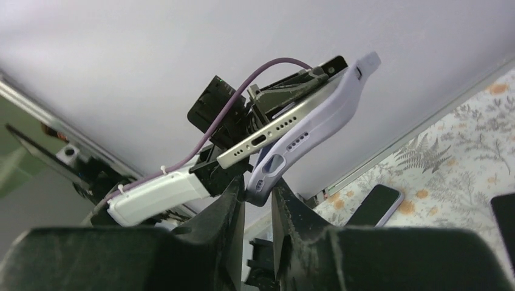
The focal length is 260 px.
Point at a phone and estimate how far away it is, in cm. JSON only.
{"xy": [381, 202], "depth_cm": 53.8}
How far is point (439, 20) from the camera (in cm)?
58.4
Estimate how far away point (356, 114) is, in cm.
69.8
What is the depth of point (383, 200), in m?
0.540
